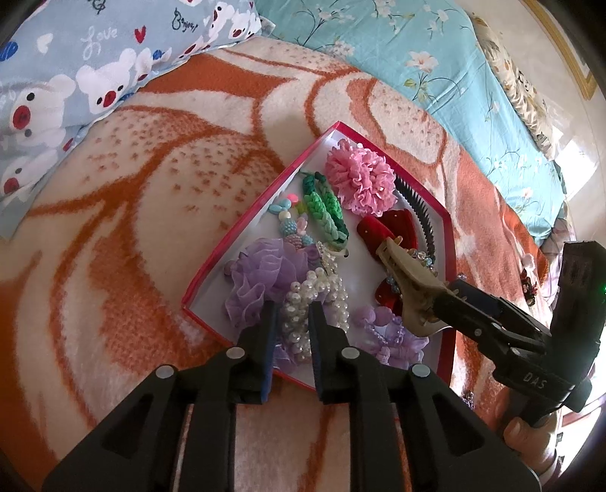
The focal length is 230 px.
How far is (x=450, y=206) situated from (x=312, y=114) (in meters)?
0.310

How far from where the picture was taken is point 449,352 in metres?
0.162

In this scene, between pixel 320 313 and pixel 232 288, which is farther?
pixel 232 288

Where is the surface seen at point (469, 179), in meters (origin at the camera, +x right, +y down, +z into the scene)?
(0.427, -0.168, 0.424)

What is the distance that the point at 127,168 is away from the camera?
0.492 feet

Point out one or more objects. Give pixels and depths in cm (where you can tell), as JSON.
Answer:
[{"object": "bear-print pillow", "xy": [76, 87]}, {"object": "green braid", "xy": [322, 210], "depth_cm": 18.9}, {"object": "red-rimmed box", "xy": [450, 242], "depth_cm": 25.3}, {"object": "pink flower scrunchie", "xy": [360, 178], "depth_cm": 20.1}, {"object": "pearl string", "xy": [322, 299]}, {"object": "black comb", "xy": [417, 208], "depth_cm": 25.2}]

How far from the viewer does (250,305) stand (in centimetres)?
11.9

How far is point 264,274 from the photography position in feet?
0.405

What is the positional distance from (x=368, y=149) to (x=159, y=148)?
207 mm

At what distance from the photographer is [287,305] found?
120 mm

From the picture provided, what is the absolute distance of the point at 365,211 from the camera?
215 mm

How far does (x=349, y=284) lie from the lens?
0.179 m

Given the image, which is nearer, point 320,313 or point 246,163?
point 320,313

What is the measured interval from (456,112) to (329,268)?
21.05 inches

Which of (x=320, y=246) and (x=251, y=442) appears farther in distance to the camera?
(x=320, y=246)

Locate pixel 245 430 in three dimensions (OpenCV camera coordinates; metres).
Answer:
(-0.025, 0.098, 0.096)

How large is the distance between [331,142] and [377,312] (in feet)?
0.655

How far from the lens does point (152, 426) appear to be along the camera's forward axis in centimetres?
4.1
